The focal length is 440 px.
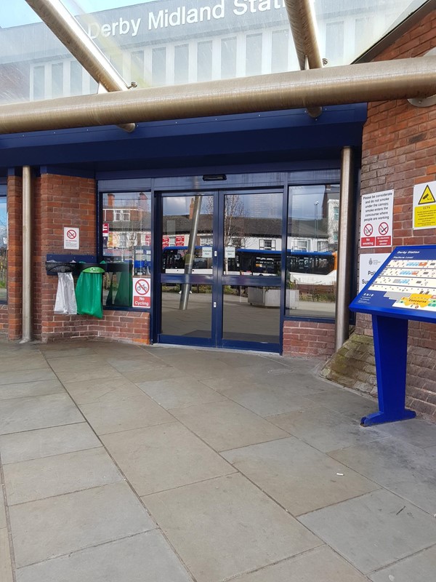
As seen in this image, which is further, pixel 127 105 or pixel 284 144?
pixel 284 144

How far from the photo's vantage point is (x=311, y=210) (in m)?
6.34

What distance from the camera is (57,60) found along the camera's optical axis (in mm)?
4906

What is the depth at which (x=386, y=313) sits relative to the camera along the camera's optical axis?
3.52 meters

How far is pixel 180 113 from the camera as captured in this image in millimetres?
4336

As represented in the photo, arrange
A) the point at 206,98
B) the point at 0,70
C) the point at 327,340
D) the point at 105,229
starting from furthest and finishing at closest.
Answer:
1. the point at 105,229
2. the point at 327,340
3. the point at 0,70
4. the point at 206,98

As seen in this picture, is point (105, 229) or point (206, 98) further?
point (105, 229)

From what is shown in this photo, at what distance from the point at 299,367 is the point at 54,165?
4836mm

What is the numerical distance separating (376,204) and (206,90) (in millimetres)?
2257

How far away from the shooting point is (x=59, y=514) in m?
2.46

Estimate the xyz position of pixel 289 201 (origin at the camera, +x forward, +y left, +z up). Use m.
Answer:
(6.39, -1.04, 1.30)

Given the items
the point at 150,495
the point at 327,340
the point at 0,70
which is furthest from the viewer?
the point at 327,340

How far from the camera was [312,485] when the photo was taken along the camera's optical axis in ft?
9.22

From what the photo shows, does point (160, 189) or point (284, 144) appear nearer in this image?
point (284, 144)

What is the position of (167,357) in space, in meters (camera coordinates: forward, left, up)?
(6.26, 0.72, -0.94)

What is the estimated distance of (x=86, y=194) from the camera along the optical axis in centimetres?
732

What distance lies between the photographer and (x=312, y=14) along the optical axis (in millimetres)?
3570

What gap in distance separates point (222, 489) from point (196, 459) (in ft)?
1.43

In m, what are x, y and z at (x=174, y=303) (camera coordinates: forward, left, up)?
(7.21, 0.71, -0.21)

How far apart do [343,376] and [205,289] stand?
2686 mm

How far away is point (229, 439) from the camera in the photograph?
11.5 ft

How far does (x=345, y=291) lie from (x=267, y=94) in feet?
8.78

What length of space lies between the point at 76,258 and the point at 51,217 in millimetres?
753
